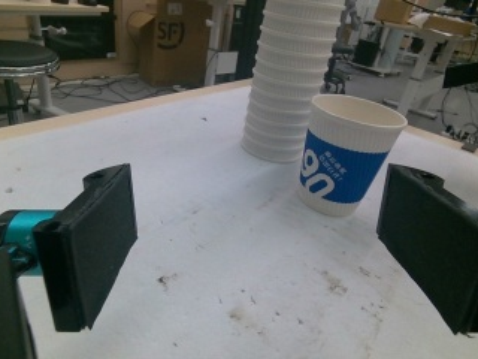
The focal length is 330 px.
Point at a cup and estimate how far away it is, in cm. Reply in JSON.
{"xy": [348, 162], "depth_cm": 26.2}
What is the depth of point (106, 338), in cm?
17.0
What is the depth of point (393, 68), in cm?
484.0
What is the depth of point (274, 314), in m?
0.197
